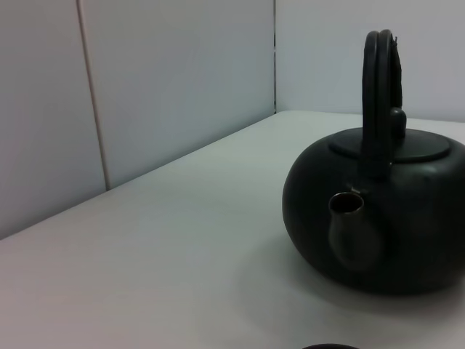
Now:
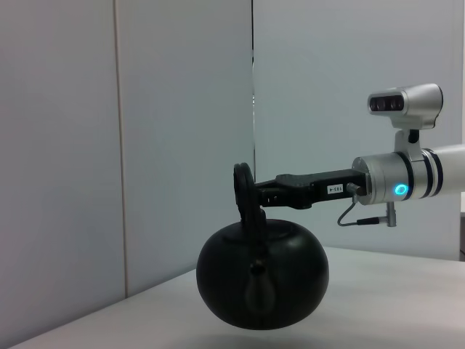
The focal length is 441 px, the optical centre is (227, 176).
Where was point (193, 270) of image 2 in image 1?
[198, 150]
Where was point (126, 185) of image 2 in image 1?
[88, 29]
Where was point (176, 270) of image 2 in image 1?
[174, 151]
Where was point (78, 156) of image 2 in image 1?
out of view
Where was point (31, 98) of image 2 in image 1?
out of view
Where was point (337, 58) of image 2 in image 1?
out of view
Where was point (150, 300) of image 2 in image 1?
[139, 193]
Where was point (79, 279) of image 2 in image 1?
[31, 170]
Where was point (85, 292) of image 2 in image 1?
[43, 187]
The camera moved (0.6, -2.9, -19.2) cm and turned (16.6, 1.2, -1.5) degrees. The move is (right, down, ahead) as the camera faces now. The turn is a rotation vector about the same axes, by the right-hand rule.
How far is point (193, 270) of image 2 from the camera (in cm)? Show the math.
Match in image 1: (198, 150)
Lens distortion: small
Without the rotation = (198, 150) rotated by (-16.6, -1.2, 1.5) degrees = (187, 279)
Parallax in y = 279 - 270 = 9 px, too small to triangulate
Estimated depth ≈ 76.8 cm
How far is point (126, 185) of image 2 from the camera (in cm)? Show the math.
Match in image 1: (88, 29)
Lens distortion: small
Without the rotation = (88, 29) rotated by (-16.6, -1.2, 1.5) degrees = (87, 158)
Parallax in x = 87 - 126 = -39 px
Pixels from centre = 87 - 227 = -140 px
Depth = (focal length × move right - pixels from centre × move ahead) / parallax = (441 × 0.6 - (-140) × (-19.2)) / (-39) = (264.6 - 2688) / (-39) = -2423.4 / (-39) = 62.1 cm
